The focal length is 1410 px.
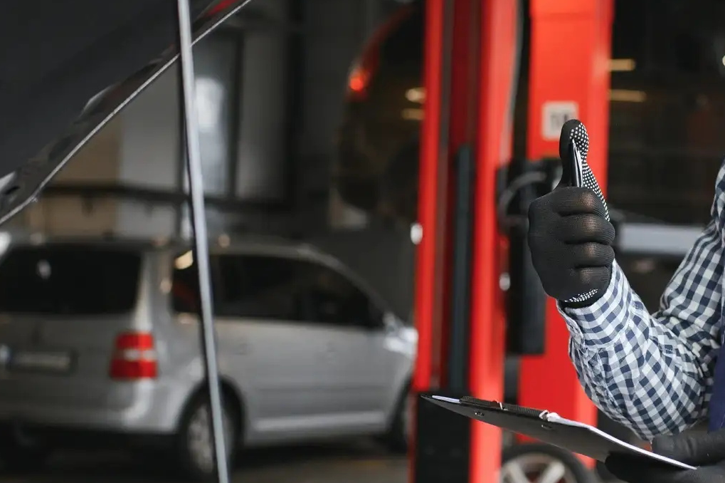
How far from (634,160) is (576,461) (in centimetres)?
281

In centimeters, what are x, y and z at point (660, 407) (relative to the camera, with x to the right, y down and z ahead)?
(37, 21, 172)

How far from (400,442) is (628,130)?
128 inches

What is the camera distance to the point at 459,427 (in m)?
5.20

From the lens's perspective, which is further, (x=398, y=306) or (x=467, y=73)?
(x=398, y=306)

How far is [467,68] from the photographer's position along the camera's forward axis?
17.4ft

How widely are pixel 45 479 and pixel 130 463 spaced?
99cm

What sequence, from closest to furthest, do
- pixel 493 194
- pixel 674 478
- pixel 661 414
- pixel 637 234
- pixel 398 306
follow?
pixel 674 478, pixel 661 414, pixel 493 194, pixel 637 234, pixel 398 306

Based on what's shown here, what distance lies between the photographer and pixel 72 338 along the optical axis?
780 cm

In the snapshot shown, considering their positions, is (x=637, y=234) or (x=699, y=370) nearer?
(x=699, y=370)

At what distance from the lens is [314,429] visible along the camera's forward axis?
9.04 m

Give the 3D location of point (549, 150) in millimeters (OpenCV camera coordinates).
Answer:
(767, -372, 5732)

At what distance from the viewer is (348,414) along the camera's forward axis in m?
9.34

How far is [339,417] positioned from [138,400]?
1897 mm

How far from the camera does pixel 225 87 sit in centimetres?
1750

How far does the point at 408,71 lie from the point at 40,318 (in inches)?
112

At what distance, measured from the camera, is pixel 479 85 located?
524 cm

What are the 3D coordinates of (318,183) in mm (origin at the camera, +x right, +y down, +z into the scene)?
(-559, -755, 18523)

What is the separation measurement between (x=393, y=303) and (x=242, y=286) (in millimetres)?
9240

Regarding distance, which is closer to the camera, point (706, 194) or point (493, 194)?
point (493, 194)

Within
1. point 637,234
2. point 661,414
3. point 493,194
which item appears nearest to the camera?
point 661,414

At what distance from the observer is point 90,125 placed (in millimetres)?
1854

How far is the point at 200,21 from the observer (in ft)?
5.37
